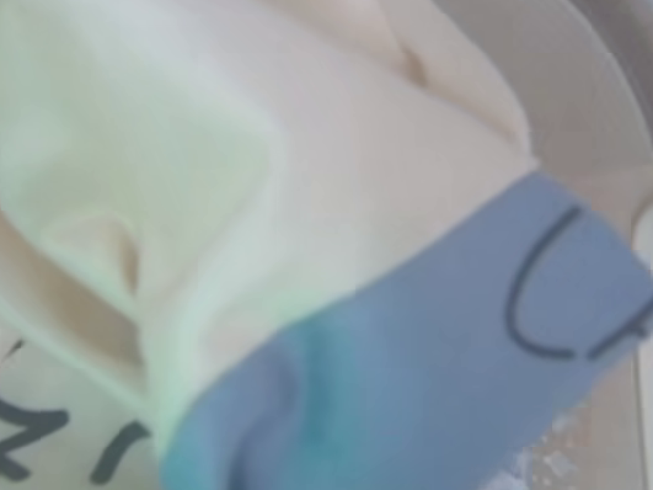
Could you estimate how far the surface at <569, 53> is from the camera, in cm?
14.5
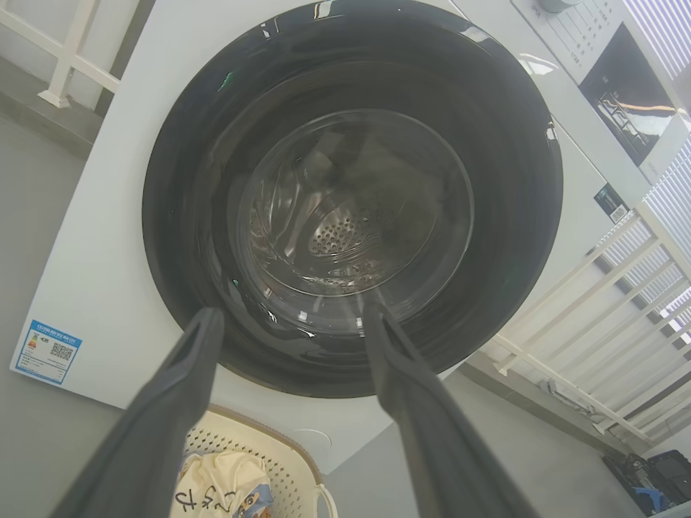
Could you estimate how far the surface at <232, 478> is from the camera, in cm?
48.2
